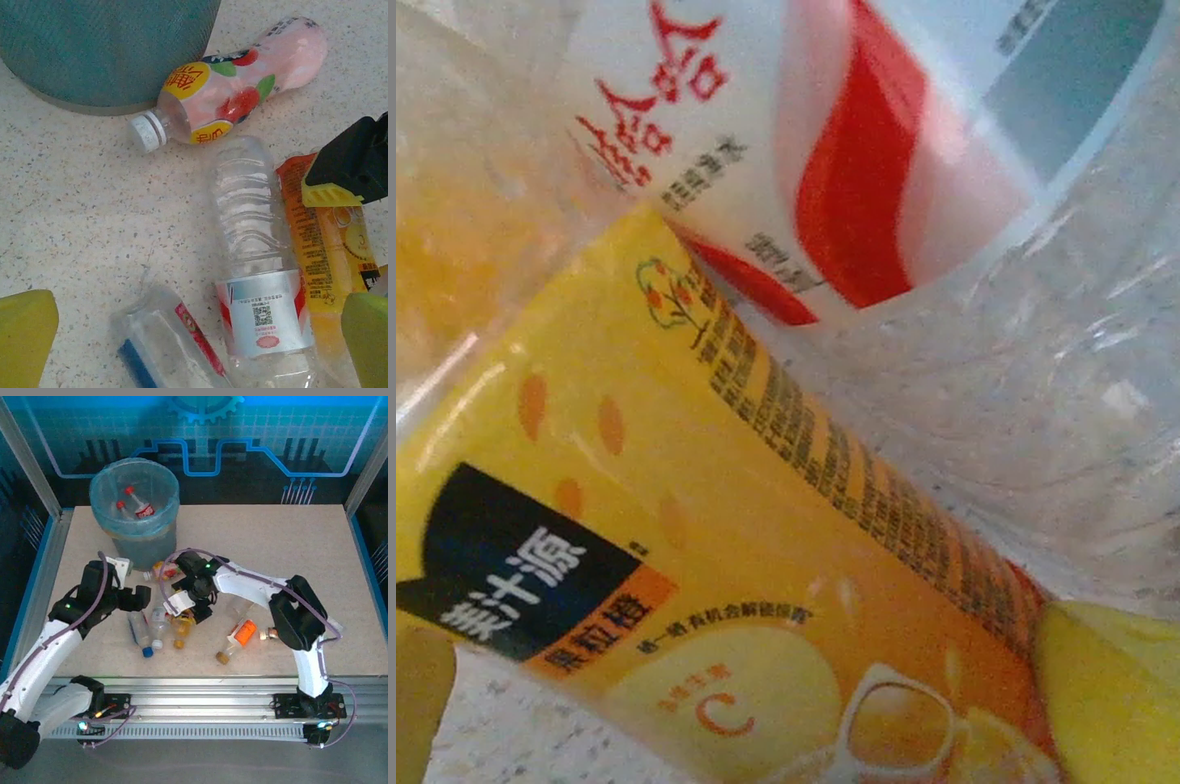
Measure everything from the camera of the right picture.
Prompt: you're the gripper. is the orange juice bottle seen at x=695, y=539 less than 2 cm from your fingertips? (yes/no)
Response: no

